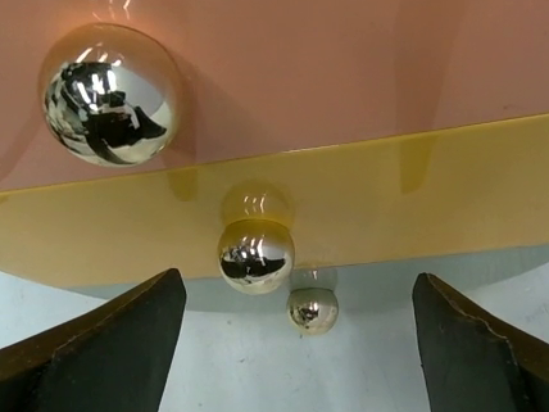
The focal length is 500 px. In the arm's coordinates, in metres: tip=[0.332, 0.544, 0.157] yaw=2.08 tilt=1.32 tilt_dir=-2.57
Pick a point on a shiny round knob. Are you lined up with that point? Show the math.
Shiny round knob: pixel (257, 250)
Going straight down, the gripper lands at: (297, 285)
Error right in the picture ≈ -0.008 m
Error up in the picture ≈ 0.006 m
Picture right, in the arm's axes = (cos(yaw), sin(yaw)) = (cos(2.08), sin(2.08)) = (-0.487, 0.873)
Picture up, in the arm's axes = (-sin(yaw), cos(yaw)) = (-0.873, -0.487)
Move = error right · picture right + error up · picture up = -0.008 · (-0.487, 0.873) + 0.006 · (-0.873, -0.487) = (-0.001, -0.010) m
New position = tip + move = (0.332, 0.544) + (-0.001, -0.010) = (0.331, 0.534) m
Length of the move = √((-0.001)² + (-0.010)²) = 0.010 m
Lined up (within 0.02 m)? 0.010 < 0.02, so yes
